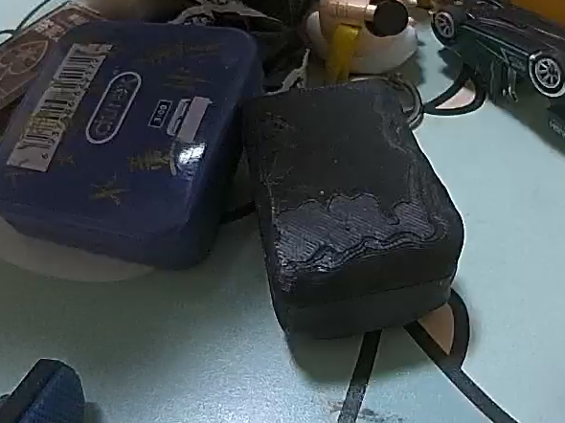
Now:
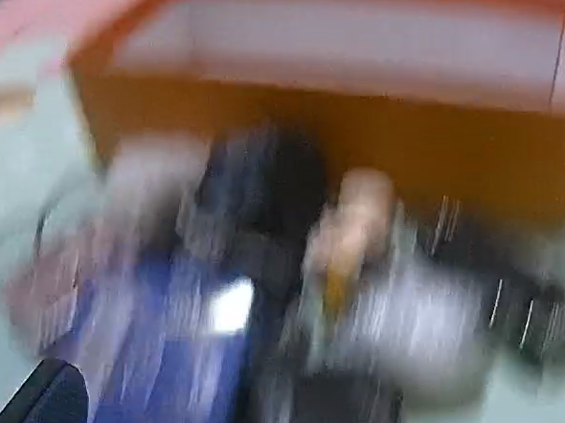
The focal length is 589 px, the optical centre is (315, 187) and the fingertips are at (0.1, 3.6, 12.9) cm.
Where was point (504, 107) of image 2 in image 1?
out of view
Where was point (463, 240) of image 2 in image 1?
[485, 16]
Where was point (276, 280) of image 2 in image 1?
[272, 50]
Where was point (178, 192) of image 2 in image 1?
out of view
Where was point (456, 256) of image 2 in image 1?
[478, 26]
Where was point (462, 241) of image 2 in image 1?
[483, 17]
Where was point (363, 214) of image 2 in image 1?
out of view
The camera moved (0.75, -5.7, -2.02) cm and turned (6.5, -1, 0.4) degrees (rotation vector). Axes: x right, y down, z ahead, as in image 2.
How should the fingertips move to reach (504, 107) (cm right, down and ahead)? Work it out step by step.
Same point in image 1: out of view, so can't triangulate
Depth ≈ 21.2 cm
Right of the camera ≈ 7.1 cm
Down from the camera ≈ -3.0 cm
Offset = (right, down, depth) − fingertips = (7.1, -3.0, 21.2) − (0.1, 3.6, 12.9) = (7.0, -6.6, 8.3) cm
Between the fingers? no
